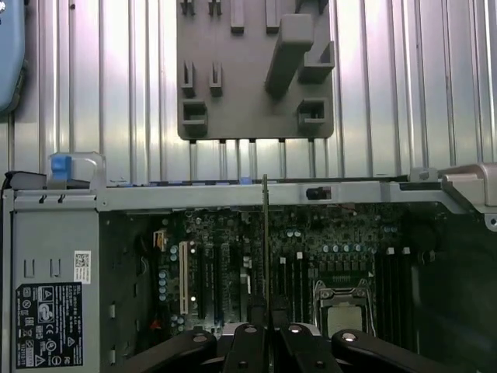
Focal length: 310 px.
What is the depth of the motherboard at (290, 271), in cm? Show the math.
True size ≈ 28.1 cm
Edges: (157, 274), (380, 269)
Size in pixels = √((380 - 157)² + (274 - 269)²) = 223 px
Depth = focal length · true size / size in pixels = 310 · 28.1 / 223 = 39.1 cm
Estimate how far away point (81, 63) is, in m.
0.41
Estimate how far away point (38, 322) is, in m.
0.23
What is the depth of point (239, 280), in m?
0.38
